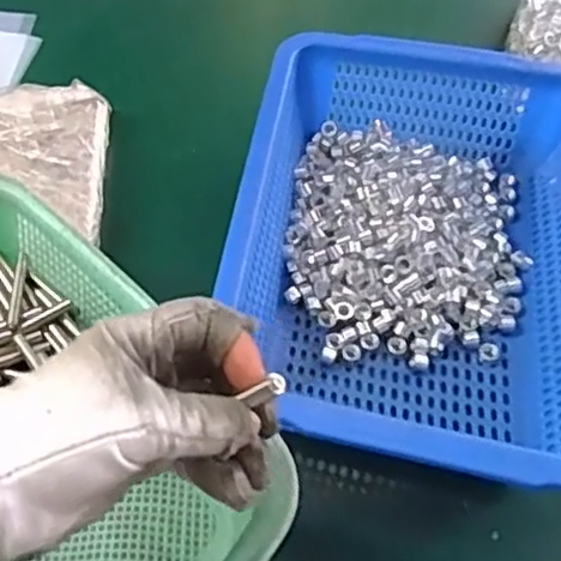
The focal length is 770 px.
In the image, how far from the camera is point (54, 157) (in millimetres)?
587

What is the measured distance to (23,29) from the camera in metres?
0.735

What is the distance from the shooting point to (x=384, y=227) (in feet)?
1.886

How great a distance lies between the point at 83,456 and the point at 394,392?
30.6 centimetres

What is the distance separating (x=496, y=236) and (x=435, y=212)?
0.163 ft

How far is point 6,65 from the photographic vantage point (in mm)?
687

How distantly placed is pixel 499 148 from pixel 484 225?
7.3 centimetres

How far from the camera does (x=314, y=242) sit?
1.889 ft

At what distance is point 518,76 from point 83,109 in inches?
13.31

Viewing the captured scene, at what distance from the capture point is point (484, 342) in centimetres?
56.3

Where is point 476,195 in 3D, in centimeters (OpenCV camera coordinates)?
(14.7, -6.8, 62.2)

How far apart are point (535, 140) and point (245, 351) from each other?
38.9 cm

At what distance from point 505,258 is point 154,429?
1.236 ft

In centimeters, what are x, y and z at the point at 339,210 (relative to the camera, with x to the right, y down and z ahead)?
(4.2, -5.4, 58.8)

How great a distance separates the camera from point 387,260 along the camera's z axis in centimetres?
56.8

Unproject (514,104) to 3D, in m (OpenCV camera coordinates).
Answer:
(0.175, -0.135, 0.605)

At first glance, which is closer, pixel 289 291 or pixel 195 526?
pixel 195 526

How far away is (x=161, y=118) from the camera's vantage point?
2.296ft

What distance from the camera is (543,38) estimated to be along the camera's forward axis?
68.7cm

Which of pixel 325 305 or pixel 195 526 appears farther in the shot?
pixel 325 305

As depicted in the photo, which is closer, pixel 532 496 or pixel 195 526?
pixel 195 526
